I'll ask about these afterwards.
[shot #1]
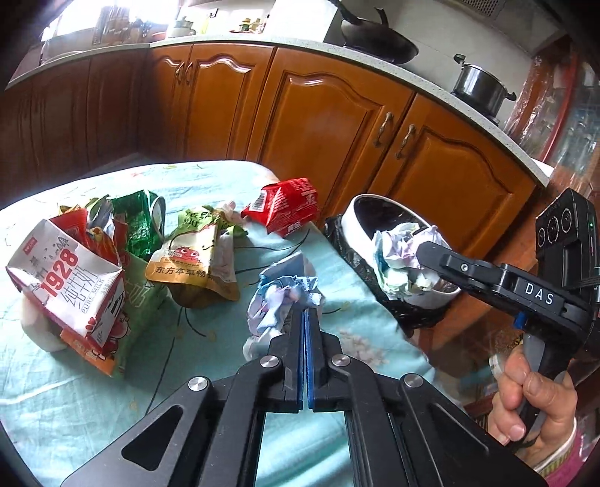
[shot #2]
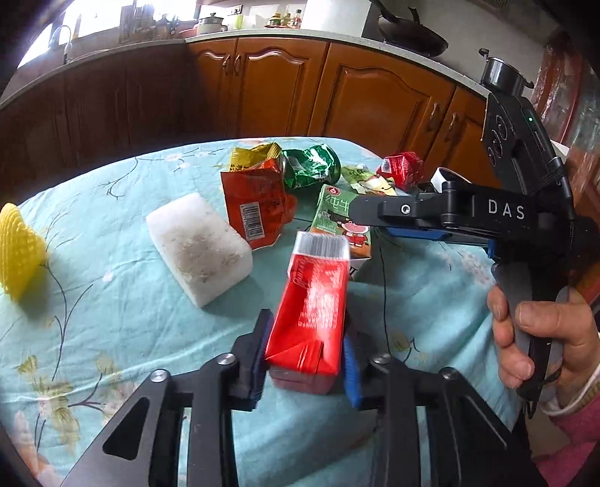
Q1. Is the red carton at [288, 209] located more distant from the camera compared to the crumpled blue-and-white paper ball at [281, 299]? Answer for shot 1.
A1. yes

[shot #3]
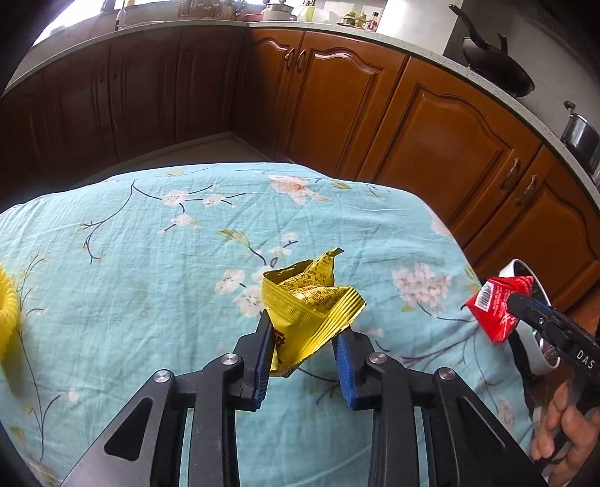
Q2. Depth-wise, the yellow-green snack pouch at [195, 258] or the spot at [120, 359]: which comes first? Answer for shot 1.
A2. the spot at [120, 359]

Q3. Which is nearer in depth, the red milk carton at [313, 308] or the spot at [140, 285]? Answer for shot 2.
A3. the red milk carton at [313, 308]

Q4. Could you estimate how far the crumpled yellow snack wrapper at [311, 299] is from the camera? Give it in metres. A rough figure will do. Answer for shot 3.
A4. 0.11 m

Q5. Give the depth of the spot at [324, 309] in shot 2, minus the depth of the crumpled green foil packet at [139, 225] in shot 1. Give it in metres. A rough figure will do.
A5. -0.06 m

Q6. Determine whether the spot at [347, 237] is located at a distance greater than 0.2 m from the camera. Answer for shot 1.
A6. yes

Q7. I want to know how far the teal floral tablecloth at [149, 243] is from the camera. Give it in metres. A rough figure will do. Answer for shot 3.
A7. 0.15 m

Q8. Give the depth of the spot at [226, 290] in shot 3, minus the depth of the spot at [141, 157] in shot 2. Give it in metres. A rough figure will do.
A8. -0.11 m

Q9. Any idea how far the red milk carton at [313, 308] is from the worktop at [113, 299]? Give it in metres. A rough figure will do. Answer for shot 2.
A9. 0.15 m

